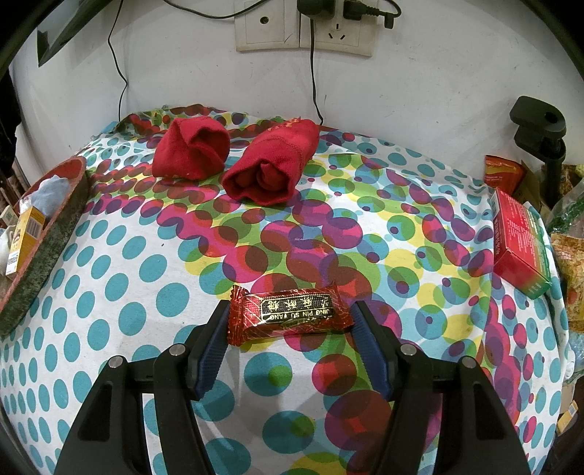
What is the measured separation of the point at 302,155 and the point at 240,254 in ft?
0.28

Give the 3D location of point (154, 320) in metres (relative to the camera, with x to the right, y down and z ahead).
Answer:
(-0.086, 0.046, 0.117)

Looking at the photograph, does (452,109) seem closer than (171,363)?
No

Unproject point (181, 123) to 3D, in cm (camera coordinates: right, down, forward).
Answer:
(-9.4, -10.8, 15.5)

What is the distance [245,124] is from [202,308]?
0.26m

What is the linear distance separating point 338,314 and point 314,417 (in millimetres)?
55

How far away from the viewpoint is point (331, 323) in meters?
0.11

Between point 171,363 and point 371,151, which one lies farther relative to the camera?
point 371,151

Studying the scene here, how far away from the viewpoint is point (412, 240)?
156 millimetres

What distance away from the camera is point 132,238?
0.520 feet

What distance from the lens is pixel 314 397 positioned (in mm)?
94

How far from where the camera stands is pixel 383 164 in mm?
221

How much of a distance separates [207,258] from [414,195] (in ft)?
0.63

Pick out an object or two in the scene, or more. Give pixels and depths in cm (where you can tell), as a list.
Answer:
- red snack bar [288, 316]: 10.5 cm
- black clamp stand [539, 132]
- red box [518, 240]

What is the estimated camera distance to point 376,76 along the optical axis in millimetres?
192

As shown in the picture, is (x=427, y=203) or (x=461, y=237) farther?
(x=427, y=203)

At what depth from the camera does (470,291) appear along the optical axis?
12.1 centimetres

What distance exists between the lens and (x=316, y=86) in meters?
0.22
